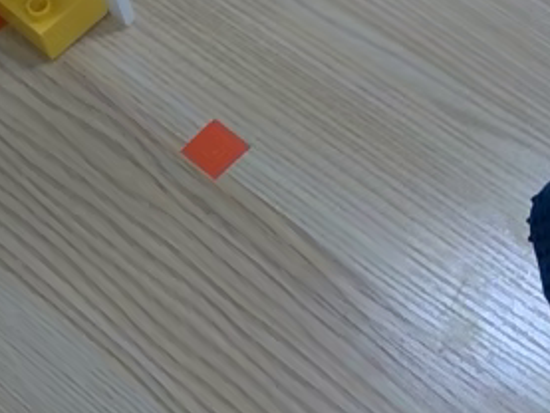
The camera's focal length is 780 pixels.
**Give me the range from the camera to the point at (471,88). Roughly is fine. Tell me briefly.**
Somewhere near 13 in.

**please estimate depth for the point at (187,177)
Roughly is fine. Tell me briefly.**
Somewhere near 12 in.

**The point at (38,169) is how far from the camera? Roughly is fine. Answer in a sentence.**
It's roughly 12 in from the lens.

**depth of the point at (461,56)
Roughly is fine. Answer in a sentence.**
Its depth is about 13 in.

**How far back from the lens is the point at (62,239)? Roughly is fine. Tell me briefly.**
About 11 in from the camera.

**How far from the camera would you say the point at (322,372) is? Roughly is fine. Tell me briefly.**
Around 11 in.

**At what distance from the camera does the point at (233,147) appear? Roughly is fine. Tell me briefly.**
Estimated at 12 in.

